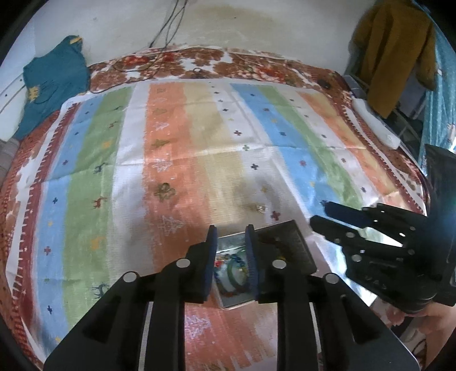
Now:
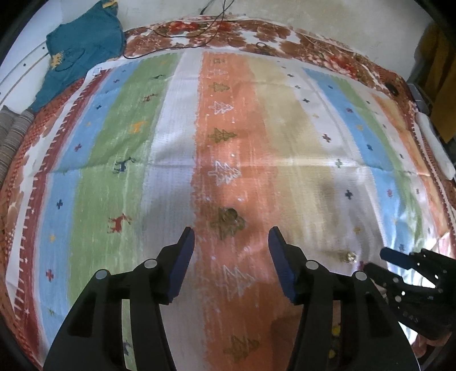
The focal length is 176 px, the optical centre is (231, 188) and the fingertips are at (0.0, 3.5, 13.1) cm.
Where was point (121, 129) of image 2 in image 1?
[96, 147]
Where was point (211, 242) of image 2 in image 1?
[155, 203]
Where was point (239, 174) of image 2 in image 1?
[171, 164]
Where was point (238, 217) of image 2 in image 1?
[171, 188]
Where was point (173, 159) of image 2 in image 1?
[131, 160]
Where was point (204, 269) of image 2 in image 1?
[150, 218]
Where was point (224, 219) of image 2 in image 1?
[162, 190]
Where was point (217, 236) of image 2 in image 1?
[158, 200]
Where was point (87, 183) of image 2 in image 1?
[75, 182]
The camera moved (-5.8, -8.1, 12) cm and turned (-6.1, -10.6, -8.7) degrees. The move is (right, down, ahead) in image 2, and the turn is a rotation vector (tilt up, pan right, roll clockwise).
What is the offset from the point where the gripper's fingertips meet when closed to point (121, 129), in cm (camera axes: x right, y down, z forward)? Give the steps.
Match in image 1: (96, 147)
Lens distortion: too large to triangulate
Estimated depth ~ 24.3 cm
Right of the camera ~ -18.6 cm
Down from the camera ~ -10.0 cm
Offset = (right, down, depth) - fingertips = (-18.6, -10.0, 24.3) - (0.0, 3.5, 13.1) = (-18.6, -13.5, 11.2) cm
Would the fingertips close on that exact spot? no
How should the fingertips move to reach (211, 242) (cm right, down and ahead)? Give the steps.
Match in image 1: (155, 203)
Lens distortion: small
With the camera's turn undone = (155, 203) rotated by (6.1, 10.6, 8.7) degrees = (191, 175)
Parallax in y = 175 - 242 = -67 px
Pixels from centre = 175 - 188 = -13 px
Depth = (focal length * move down - pixels from centre * move ahead) / parallax = (176 * (-8.1) - (-13) * 12) / (-67) = (-1425.6 - (-156)) / (-67) = -1269.6 / (-67) = 18.9 cm
Right of the camera ~ -2.2 cm
Down from the camera ~ 6.1 cm
Offset = (right, down, depth) - fingertips = (-2.2, 6.1, 18.9) - (0.0, 3.5, 13.1) = (-2.2, 2.6, 5.8) cm
Would the fingertips close on that exact spot? no
